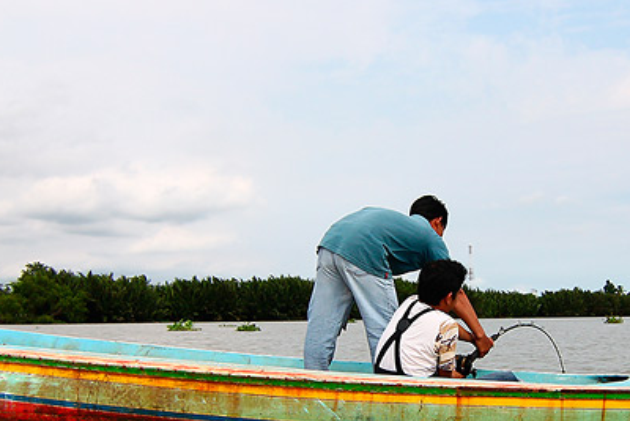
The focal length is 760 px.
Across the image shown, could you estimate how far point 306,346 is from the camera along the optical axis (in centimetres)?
642

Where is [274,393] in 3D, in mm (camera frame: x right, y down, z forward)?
(-285, 1391, 5729)

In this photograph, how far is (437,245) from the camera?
6.13 metres

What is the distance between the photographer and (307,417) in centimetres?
566

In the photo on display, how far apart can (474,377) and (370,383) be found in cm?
95

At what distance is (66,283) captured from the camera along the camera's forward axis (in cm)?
5312

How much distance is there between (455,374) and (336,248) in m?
1.38

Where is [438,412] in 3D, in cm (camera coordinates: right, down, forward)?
(92, 150, 544)

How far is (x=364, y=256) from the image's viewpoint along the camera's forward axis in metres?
6.02

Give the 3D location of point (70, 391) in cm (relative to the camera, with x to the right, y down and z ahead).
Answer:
(-189, 145, 622)

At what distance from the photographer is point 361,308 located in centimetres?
609

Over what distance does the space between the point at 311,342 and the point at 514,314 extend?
1855 inches

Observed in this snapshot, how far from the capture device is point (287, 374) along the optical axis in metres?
5.69

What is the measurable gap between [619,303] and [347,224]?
5817cm

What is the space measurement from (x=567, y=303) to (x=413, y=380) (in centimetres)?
5324

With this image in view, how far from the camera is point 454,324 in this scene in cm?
548

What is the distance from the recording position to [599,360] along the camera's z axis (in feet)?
45.1

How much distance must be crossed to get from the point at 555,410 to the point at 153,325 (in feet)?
133
